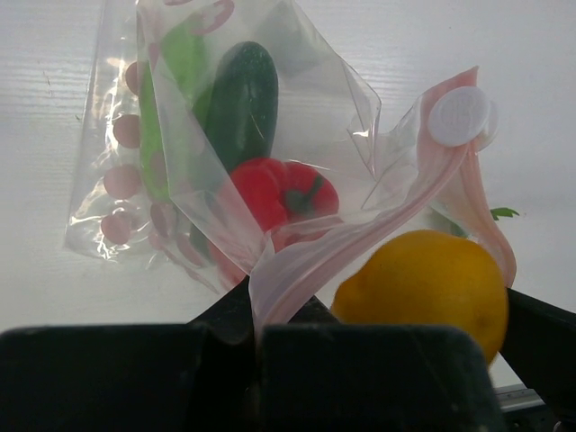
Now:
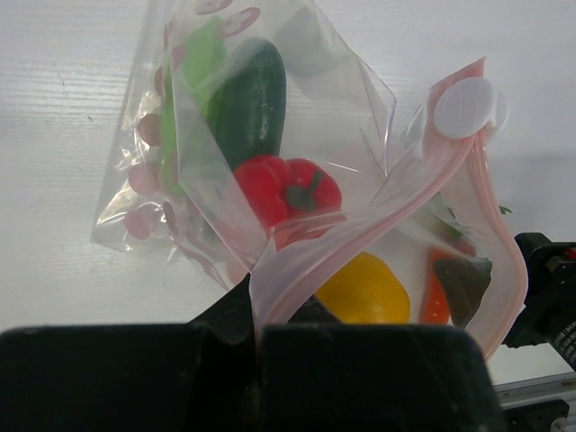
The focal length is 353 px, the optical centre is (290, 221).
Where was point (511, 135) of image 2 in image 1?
[519, 135]
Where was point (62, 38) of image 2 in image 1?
[46, 34]
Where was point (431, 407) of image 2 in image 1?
on the gripper
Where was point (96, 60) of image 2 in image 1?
[83, 58]
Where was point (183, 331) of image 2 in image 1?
on the gripper
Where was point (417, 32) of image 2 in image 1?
[421, 27]
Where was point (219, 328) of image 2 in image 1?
on the gripper
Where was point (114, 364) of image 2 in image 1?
on the gripper
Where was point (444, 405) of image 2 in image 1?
on the gripper
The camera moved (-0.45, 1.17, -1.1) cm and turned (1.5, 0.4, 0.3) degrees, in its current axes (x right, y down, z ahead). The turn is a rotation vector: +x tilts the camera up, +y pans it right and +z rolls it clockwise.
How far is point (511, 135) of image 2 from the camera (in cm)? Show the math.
Same point in image 1: (519, 135)
Lens distortion: small
Without the rotation = (519, 135) rotated by (-1.5, -0.4, -0.3) degrees = (514, 144)
Shift in y = 144 - 135 = 9 px, too small to triangulate
Depth ≈ 36.2 cm
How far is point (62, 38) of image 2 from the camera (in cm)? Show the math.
Same point in image 1: (46, 34)
Lens distortion: small
Without the rotation = (46, 34) rotated by (-1.5, -0.4, -0.3) degrees = (45, 46)
Shift in x = 45 - 62 = -17 px
Pixels from centre = 45 - 290 = -245 px
Depth = (focal length * move right - pixels from centre * move ahead) / shift = (353 * (-0.45) - (-245) * (-1.1)) / (-17) = (-158.85 - 269.5) / (-17) = -428.35 / (-17) = 25.2 cm
